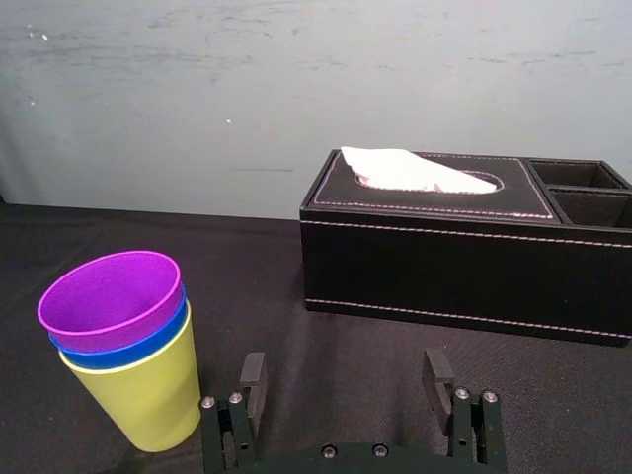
Point (566, 330) — depth?
[1] 0.196 m [2] 0.279 m [3] 0.399 m
2
In terms of distance to the camera, which is greater: point (246, 424) or point (202, 102)?
[1] point (202, 102) [2] point (246, 424)
1
I want to know how far point (328, 85) is from the camera.
[1] 2.327 m [2] 0.613 m [3] 1.194 m [4] 4.533 m
2
Depth reading at point (447, 34)?
[1] 0.263 m [2] 0.540 m [3] 2.284 m [4] 1.111 m
2
Depth estimate for point (368, 399), please.
[1] 0.251 m [2] 0.115 m [3] 0.052 m
1
